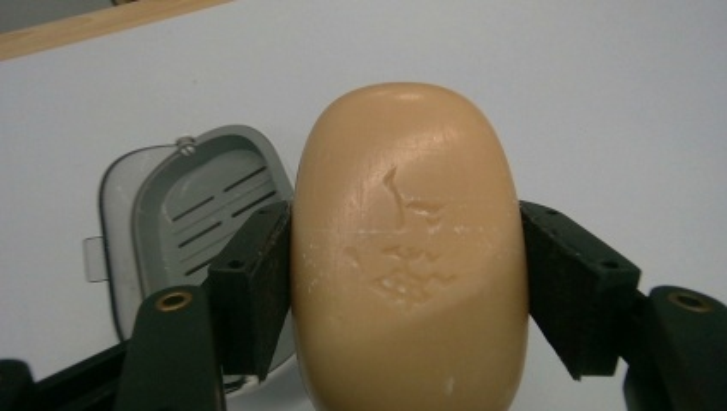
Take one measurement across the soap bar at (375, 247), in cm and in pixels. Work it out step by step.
True size ≈ 5.3 cm
Edges: (292, 247), (523, 247)
Size in the image = 523 - 292 = 231 px
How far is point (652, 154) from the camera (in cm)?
25.2
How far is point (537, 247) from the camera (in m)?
0.085
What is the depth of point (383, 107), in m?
0.092
